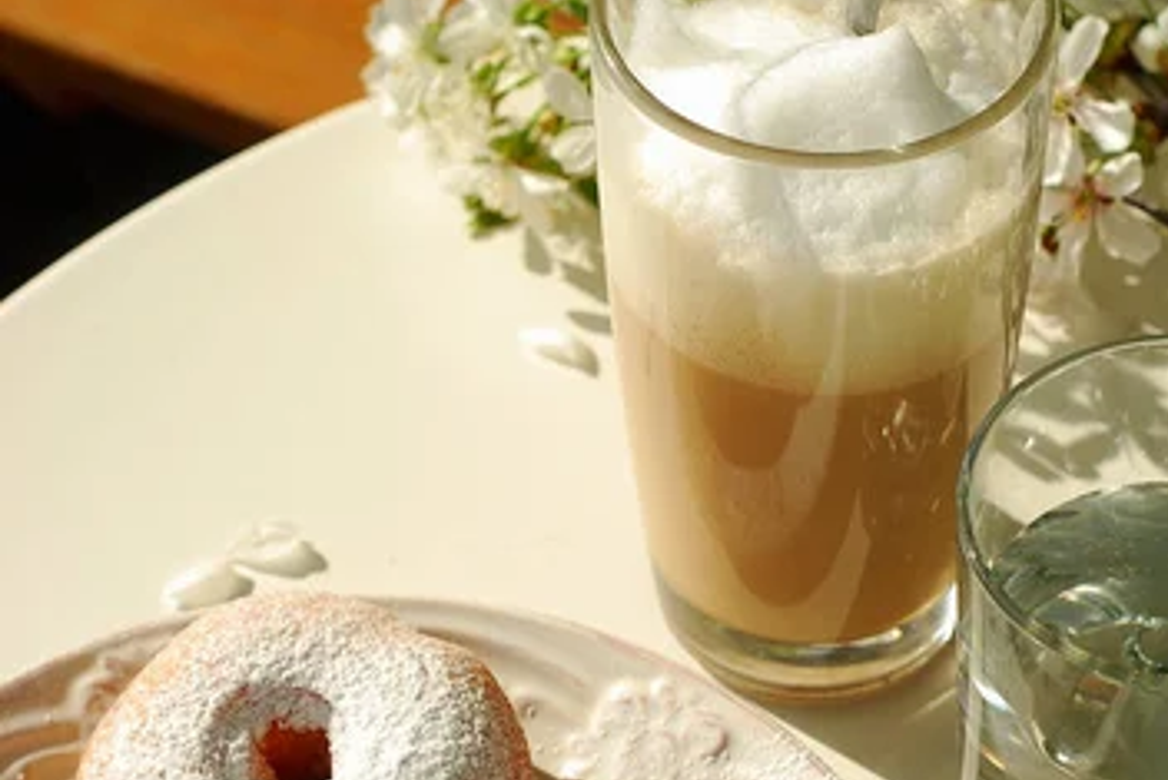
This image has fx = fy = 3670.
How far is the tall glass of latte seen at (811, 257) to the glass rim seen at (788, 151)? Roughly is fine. 2cm
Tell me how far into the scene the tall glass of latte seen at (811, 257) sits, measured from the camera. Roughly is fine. 63cm
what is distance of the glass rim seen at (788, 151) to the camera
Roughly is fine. 61cm
